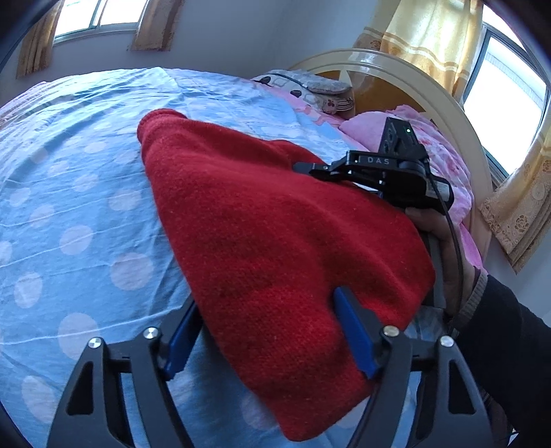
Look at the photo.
Input: Checking: how far is the surface at (299, 92) from my camera right now in centimetres?
Output: 92.4 cm.
Input: Checking: how far is the surface at (241, 293) from my camera right now in centimetres?
Output: 8.9 cm.
Input: Checking: how far is the surface at (197, 307) from my camera right now in centimetres?
Output: 9.2 cm.
Input: Checking: how far is the surface at (142, 280) from my camera right now in centimetres?
Output: 10.6 cm.
Input: Checking: how far is the surface at (122, 85) from my camera right now in centimetres?
Output: 37.3 cm.
Input: Checking: how far is the surface at (311, 276) from my camera right now in centimetres?
Output: 10.4 cm.
Input: what is distance of the surface at (427, 337) to the camera
(in centimetres)
Output: 15.3 cm.
